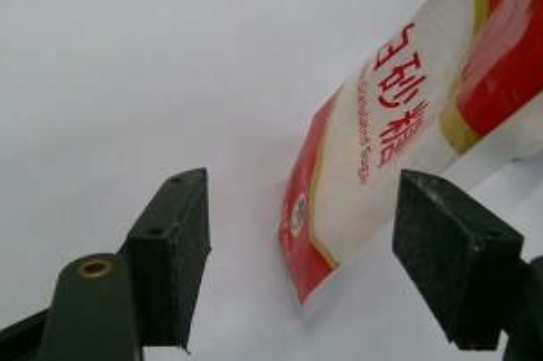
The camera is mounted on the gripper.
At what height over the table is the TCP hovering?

approx. 4in

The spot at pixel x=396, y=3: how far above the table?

approx. 0in

